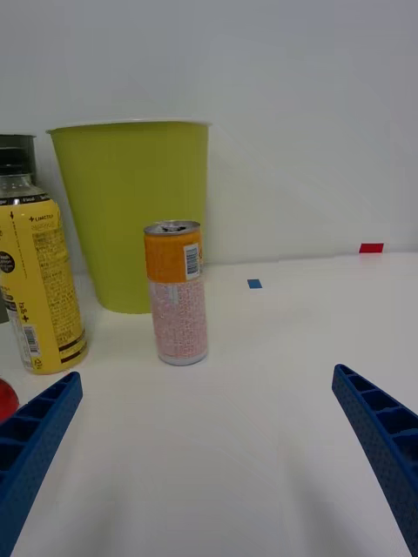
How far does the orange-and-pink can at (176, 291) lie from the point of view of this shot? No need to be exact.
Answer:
0.30 meters
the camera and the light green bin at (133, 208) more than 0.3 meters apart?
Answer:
Yes
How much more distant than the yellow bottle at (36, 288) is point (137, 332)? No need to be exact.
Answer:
0.10 meters
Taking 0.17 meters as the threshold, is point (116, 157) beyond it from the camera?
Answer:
Yes
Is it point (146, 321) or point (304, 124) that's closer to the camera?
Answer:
Point (146, 321)
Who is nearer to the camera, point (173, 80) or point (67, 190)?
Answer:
Point (67, 190)
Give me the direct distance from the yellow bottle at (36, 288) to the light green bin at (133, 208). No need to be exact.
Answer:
0.14 meters
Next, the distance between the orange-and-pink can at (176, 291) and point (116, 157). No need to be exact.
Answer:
0.17 meters
